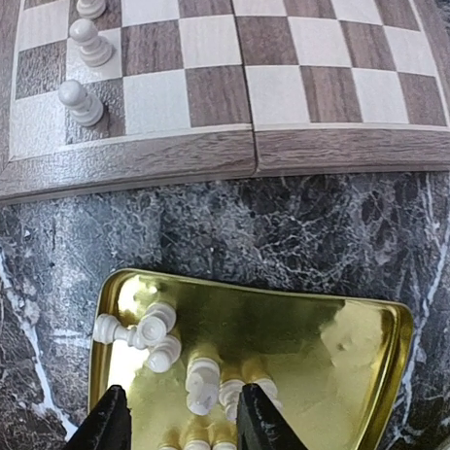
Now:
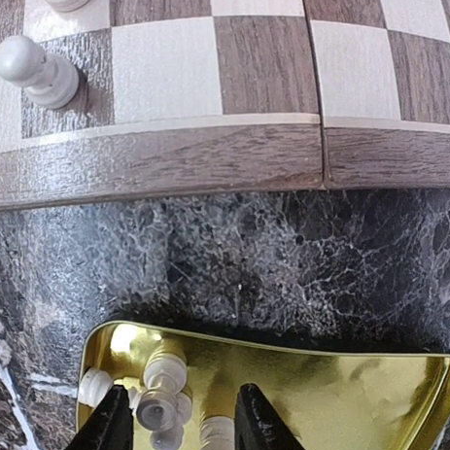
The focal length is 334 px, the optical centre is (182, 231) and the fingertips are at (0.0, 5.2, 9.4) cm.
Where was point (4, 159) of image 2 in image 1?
[51, 158]
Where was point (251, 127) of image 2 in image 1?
[208, 134]
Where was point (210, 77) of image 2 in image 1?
[183, 105]
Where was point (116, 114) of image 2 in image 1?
[126, 129]
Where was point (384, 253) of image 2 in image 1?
[320, 223]
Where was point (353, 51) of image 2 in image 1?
[274, 82]
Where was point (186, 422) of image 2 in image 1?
[175, 357]
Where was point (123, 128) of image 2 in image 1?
[131, 138]
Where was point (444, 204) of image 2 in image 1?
[368, 186]
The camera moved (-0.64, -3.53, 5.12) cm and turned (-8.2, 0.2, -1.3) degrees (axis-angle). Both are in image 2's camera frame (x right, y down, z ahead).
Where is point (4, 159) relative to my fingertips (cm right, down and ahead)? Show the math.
In image 1: (51, 158)
Lens distortion: significant, but it mostly cancels in the depth
Corrected for the turn = (51, 158) rotated by (8.2, -0.2, 1.3) degrees = (46, 103)
Shift in y = 103 - 159 = -56 px
Pixels from centre = 103 - 231 = -128 px
Depth = (focal length · move down - pixels from centre · move ahead) / shift = (334 · (-3.53) - (-128) · 5.12) / (-56) = (-1179.02 - (-655.36)) / (-56) = -523.66 / (-56) = 9.4 cm
Right of the camera ≈ -5.6 cm
Down from the camera ≈ -2.3 cm
From the fingertips = (right, down, depth) - fingertips = (-5.6, -2.3, 9.4) - (0.0, 5.2, 9.4) = (-5.6, -7.5, 0.0) cm
Is that point where the fingertips would close? no
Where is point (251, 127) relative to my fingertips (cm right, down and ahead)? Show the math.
In image 1: (208, 134)
Lens distortion: small
Corrected for the turn = (208, 134) rotated by (8.2, -0.2, 1.3) degrees = (211, 80)
Shift in y = 80 - 127 = -47 px
Pixels from centre = 80 - 231 = -151 px
Depth = (focal length · move down - pixels from centre · move ahead) / shift = (334 · (-3.53) - (-151) · 5.12) / (-47) = (-1179.02 - (-773.12)) / (-47) = -405.9 / (-47) = 8.6 cm
Right of the camera ≈ 1.9 cm
Down from the camera ≈ -2.8 cm
From the fingertips = (right, down, depth) - fingertips = (1.9, -2.8, 8.6) - (0.0, 5.2, 9.4) = (1.9, -8.0, -0.8) cm
Is that point where the fingertips would close? no
